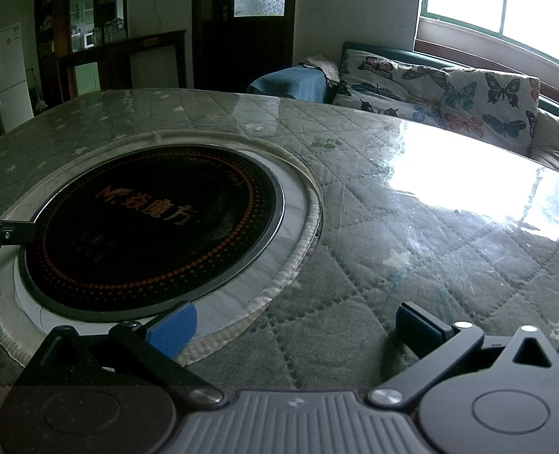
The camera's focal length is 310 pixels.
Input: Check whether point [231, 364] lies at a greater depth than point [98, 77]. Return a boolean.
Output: False
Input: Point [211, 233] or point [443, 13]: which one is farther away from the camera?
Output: Probably point [443, 13].
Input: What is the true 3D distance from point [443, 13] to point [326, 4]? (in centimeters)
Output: I get 107.8 centimeters.
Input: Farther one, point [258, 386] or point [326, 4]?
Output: Point [326, 4] is the farther one.
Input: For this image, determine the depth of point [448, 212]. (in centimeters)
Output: Around 23.4 centimeters.
